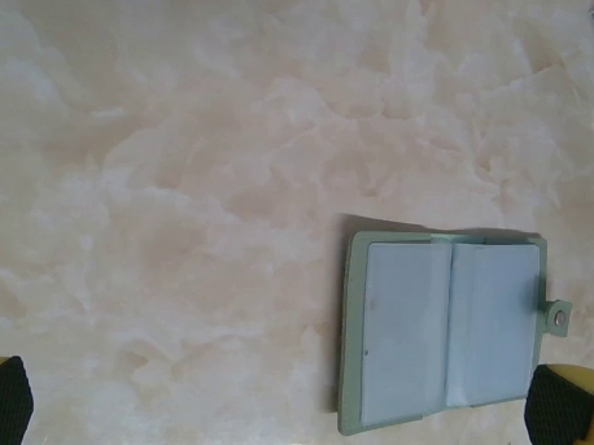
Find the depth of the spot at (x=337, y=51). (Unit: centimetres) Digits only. 26.2
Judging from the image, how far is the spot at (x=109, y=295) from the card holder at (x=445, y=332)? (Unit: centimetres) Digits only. 18.5
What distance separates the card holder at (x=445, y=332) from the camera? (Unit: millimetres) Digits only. 295
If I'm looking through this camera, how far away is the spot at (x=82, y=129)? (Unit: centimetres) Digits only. 20.7
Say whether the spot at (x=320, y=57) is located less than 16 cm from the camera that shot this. No.
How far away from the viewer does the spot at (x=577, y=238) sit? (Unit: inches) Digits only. 14.2
